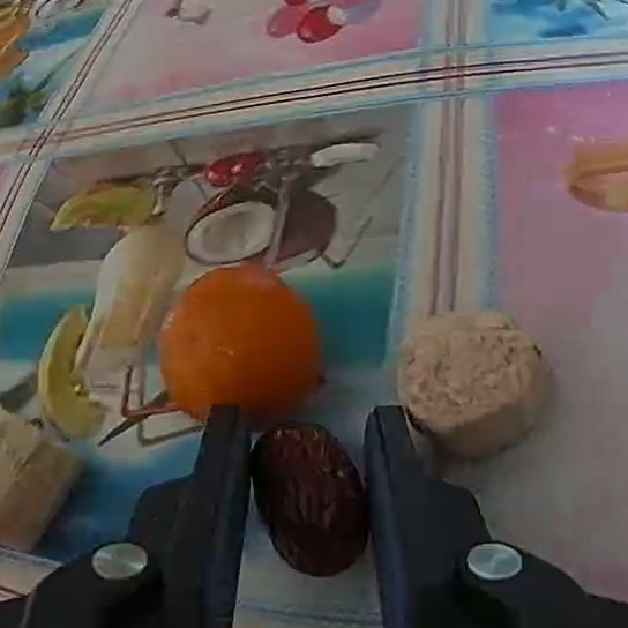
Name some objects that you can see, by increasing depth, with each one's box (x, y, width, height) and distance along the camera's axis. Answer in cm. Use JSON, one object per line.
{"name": "beige round candy", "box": [397, 311, 155, 148], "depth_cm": 12.2}
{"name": "orange tangerine", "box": [157, 264, 164, 156], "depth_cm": 12.9}

